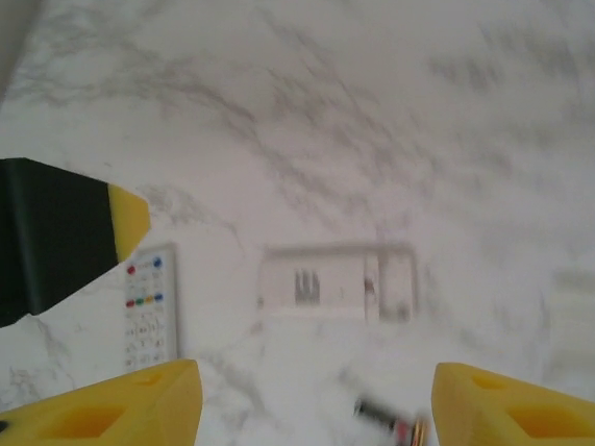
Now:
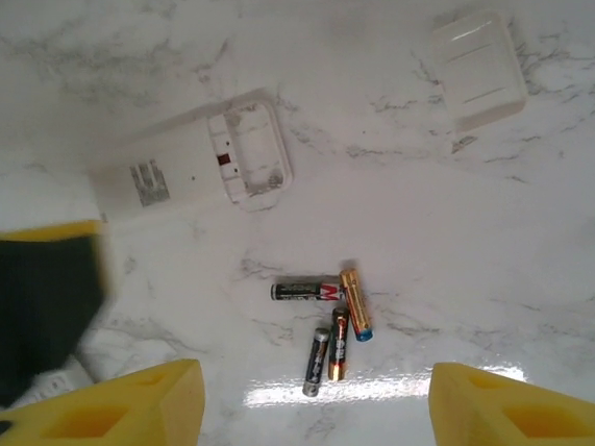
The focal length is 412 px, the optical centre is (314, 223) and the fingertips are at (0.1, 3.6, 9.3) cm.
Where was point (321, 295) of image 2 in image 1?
[394, 425]
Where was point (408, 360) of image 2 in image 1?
out of view
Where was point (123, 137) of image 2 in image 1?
[300, 241]
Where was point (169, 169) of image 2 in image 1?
[325, 281]
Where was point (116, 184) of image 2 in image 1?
[280, 278]
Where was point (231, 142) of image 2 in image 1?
[378, 279]
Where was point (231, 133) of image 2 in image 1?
[380, 273]
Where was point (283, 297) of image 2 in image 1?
[364, 412]
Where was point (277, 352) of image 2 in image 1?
out of view
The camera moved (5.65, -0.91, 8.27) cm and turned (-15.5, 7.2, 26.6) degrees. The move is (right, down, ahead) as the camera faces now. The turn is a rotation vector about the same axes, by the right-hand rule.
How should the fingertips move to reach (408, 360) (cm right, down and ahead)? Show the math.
In image 1: out of view, so can't triangulate
Depth by eye ≈ 24.2 cm
Right of the camera = (x - centre x) × depth / focal length = (408 - 314) × 24.2 / 412 = 5.5 cm
Down from the camera = (y - centre y) × depth / focal length = (360 - 223) × 24.2 / 412 = 8.0 cm
Offset = (right, down, depth) - fingertips = (5.5, 8.0, 24.2) - (0.1, 3.6, 9.3) = (5.4, 4.4, 14.9) cm
Between the fingers? no
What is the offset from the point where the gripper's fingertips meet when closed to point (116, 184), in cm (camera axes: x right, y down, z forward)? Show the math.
In image 1: (280, 278)
Lens distortion: small
With the camera's turn undone = (280, 278) rotated by (15.5, -7.2, -26.6) degrees = (232, 191)
Disparity in x = 232 - 116 = 116 px
Pixels from centre = 232 - 314 = -82 px
Depth = (focal length × move right - pixels from centre × move ahead) / disparity = (412 × 5.65 - (-82) × 8.27) / 116 = (2327.8 - (-678.14)) / 116 = 3005.94 / 116 = 25.9 cm
Right of the camera ≈ -12.6 cm
Down from the camera ≈ -2.4 cm
Offset = (right, down, depth) - fingertips = (-12.6, -2.4, 25.9) - (0.1, 3.6, 9.3) = (-12.7, -6.0, 16.6) cm
Between the fingers? no
